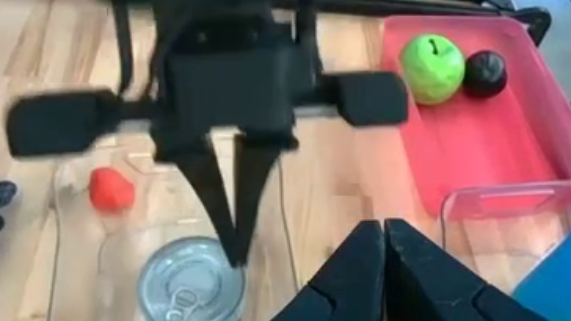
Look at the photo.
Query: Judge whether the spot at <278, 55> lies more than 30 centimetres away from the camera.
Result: nope
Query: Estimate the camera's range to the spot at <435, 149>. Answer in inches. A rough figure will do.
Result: 22 inches.
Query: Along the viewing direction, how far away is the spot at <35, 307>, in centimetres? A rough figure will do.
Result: It's 44 centimetres away.
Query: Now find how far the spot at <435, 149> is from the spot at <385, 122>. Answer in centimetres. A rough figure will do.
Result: Estimated: 33 centimetres.
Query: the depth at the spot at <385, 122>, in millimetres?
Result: The camera is 258 millimetres from the spot at <385, 122>.
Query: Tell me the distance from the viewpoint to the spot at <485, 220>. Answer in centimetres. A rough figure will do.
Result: About 52 centimetres from the camera.
